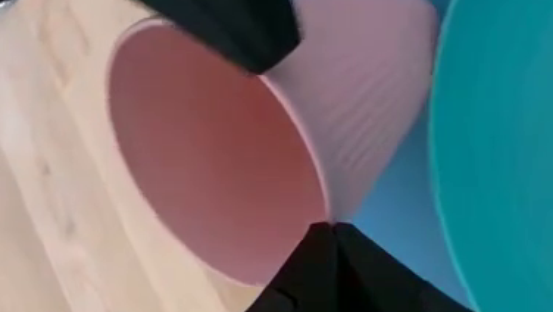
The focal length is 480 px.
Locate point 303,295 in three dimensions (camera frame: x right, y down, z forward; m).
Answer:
(0.004, 0.021, 0.071)

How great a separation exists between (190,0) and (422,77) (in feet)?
0.311

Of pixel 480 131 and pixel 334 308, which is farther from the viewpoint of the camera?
pixel 480 131

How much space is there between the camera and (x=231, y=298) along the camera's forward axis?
0.264 metres

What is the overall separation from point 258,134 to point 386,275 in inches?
3.39

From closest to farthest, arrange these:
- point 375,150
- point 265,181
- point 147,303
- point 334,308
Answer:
point 334,308 → point 375,150 → point 265,181 → point 147,303

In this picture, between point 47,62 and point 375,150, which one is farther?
point 47,62

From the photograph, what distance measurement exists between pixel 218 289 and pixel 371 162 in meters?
0.175

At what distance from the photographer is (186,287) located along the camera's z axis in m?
0.282

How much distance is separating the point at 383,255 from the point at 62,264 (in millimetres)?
324

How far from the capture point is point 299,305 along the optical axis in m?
0.068

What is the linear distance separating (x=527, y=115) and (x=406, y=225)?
67 mm

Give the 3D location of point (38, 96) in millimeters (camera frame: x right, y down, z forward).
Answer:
(-175, -44, 353)

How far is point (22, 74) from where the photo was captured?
363mm

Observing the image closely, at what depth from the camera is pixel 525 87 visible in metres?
0.160

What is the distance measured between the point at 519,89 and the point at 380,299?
12.1cm

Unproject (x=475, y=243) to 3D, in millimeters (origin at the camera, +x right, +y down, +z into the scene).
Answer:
(68, 30, 160)

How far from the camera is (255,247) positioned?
0.142m

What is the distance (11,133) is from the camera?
0.378 metres

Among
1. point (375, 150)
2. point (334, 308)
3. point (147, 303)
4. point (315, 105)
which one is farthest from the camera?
point (147, 303)

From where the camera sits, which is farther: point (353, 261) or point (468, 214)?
point (468, 214)

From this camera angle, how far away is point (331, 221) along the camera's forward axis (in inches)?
4.15

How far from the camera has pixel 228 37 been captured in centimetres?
8.5
